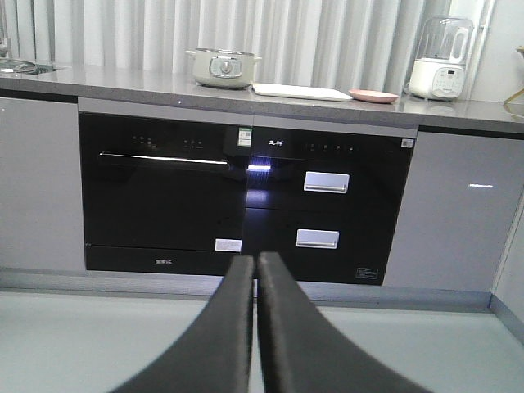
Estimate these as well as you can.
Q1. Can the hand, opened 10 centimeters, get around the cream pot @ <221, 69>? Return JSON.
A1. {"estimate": false}

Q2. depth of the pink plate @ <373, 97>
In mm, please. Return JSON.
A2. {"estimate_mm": 1553}

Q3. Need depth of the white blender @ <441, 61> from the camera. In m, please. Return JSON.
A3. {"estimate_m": 1.776}

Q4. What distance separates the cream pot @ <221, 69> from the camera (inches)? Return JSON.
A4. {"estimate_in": 58.9}

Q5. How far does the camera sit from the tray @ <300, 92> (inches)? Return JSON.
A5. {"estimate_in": 63.6}

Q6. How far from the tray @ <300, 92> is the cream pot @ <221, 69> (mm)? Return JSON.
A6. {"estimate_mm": 334}

